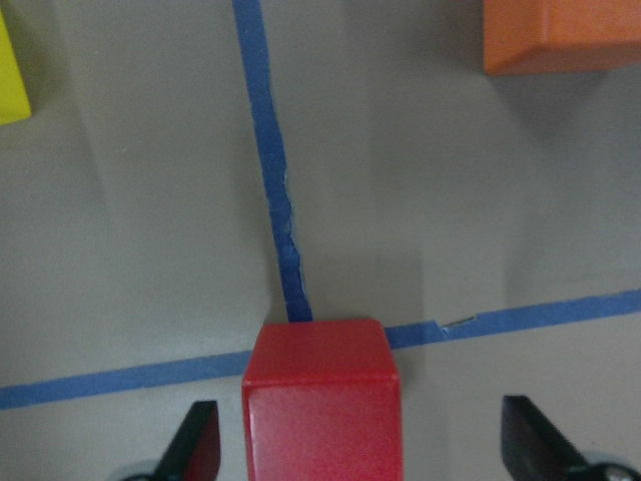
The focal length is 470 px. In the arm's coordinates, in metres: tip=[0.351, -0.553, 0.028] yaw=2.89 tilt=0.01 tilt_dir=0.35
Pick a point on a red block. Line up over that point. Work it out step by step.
Red block: at (321, 400)
Going straight down, the gripper lands at: (356, 408)
Error right in the image ≈ -0.012 m
Error up in the image ≈ 0.011 m
Image right, in the arm's axes = (cos(yaw), sin(yaw)) = (cos(2.89), sin(2.89)) = (-0.969, 0.249)
Image up, in the arm's axes = (-sin(yaw), cos(yaw)) = (-0.249, -0.969)
Move = error right × image right + error up × image up = -0.012 × (-0.969, 0.249) + 0.011 × (-0.249, -0.969) = (0.009, -0.014) m
Goal = tip + move = (0.351, -0.553) + (0.009, -0.014) = (0.360, -0.567) m
Length of the move = √(0.009² + (-0.014)²) = 0.017 m
Lined up before the move (within 0.02 m)? 0.017 < 0.02, so yes
